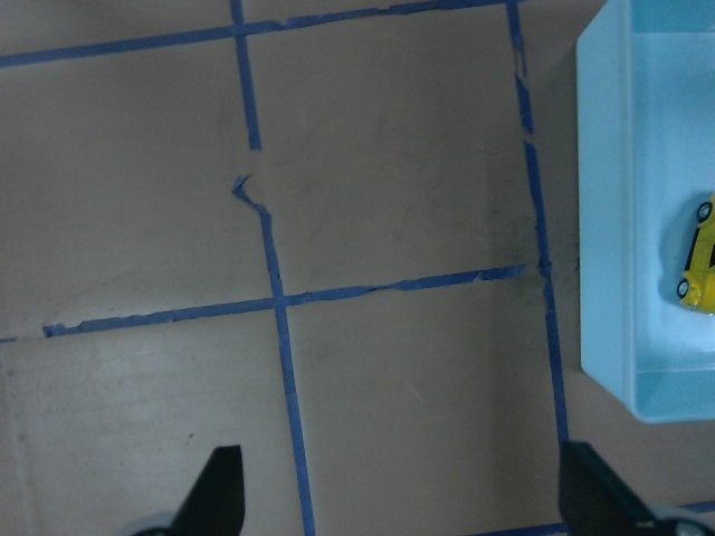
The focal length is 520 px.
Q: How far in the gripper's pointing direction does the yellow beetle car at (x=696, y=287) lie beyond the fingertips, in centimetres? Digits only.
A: 28
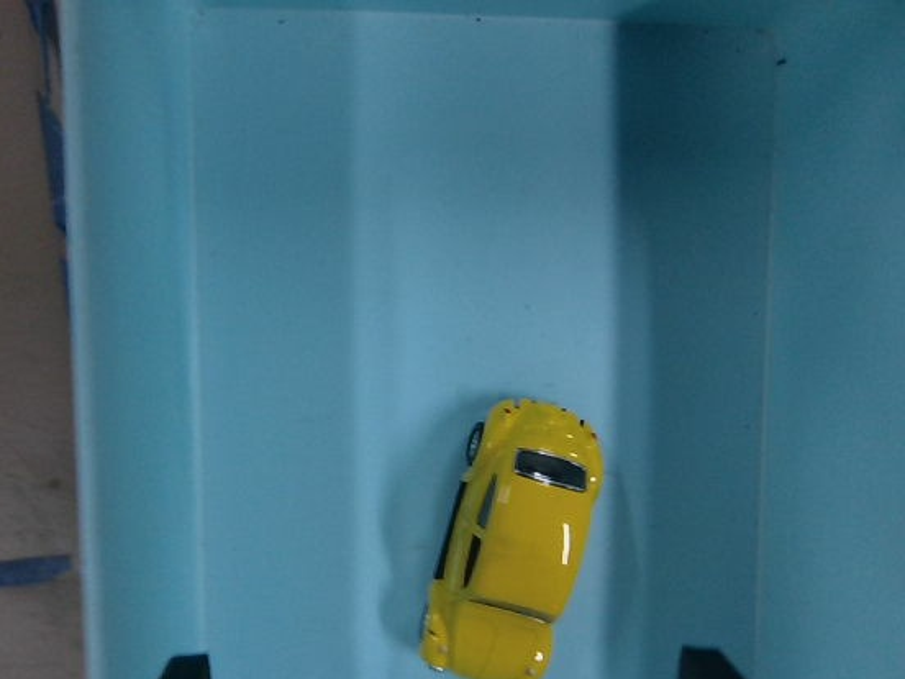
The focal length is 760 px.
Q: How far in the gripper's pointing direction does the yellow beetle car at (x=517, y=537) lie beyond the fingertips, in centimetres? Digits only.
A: 10
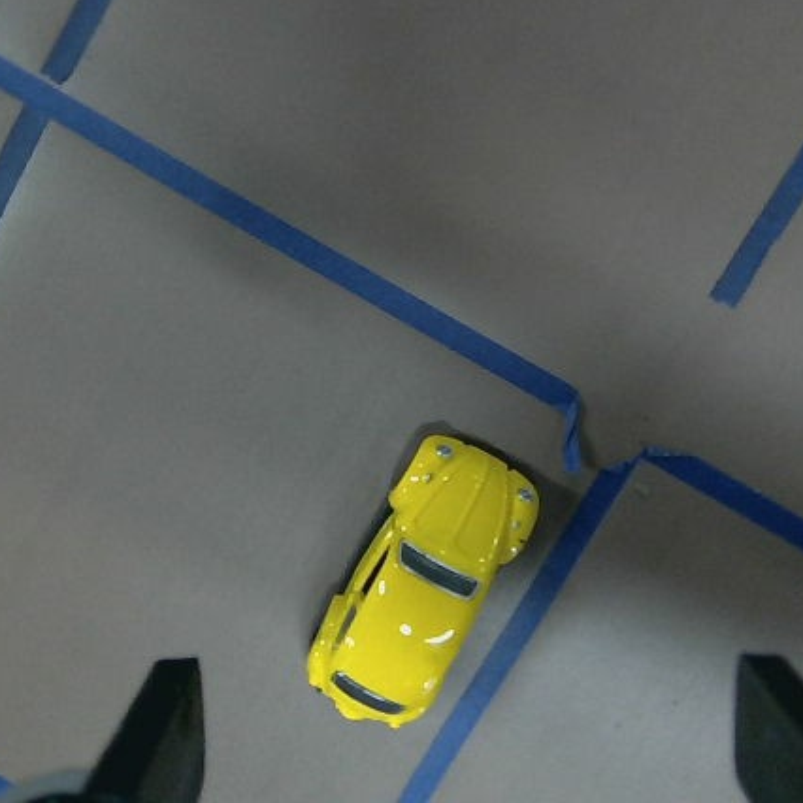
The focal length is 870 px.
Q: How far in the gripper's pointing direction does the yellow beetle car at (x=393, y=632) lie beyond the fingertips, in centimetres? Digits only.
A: 13
